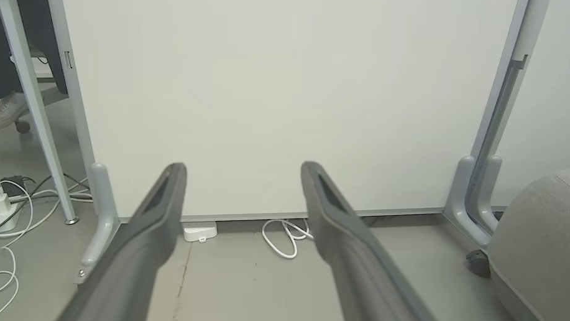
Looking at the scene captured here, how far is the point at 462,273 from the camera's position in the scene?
81.7 cm

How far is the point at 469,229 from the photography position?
2.853 ft

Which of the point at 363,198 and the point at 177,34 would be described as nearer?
the point at 177,34

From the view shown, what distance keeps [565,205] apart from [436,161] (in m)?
0.329

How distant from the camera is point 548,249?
0.551 meters

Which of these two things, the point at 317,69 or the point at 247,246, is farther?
the point at 247,246

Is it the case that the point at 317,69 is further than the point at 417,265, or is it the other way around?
the point at 417,265

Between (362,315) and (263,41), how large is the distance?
655mm

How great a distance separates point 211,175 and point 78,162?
2.929 feet

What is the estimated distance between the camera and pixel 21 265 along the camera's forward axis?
2.361 ft

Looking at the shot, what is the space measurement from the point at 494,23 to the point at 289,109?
493mm

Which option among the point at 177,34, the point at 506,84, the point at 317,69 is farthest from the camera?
the point at 506,84

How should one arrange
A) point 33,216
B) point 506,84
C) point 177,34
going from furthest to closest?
point 33,216 > point 506,84 > point 177,34

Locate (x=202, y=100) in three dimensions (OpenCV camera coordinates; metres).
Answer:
(-0.190, -0.139, 0.683)

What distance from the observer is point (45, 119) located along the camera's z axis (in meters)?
0.807

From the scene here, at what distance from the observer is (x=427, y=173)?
86.9 centimetres

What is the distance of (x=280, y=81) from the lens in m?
0.692

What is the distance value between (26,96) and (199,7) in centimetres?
56.3

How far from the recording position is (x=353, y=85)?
0.722 m

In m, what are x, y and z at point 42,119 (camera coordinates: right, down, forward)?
(-0.695, -0.116, 0.792)

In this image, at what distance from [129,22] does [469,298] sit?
3.200 feet

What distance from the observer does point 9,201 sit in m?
0.875

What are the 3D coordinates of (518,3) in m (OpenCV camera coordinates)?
(0.516, -0.347, 0.692)
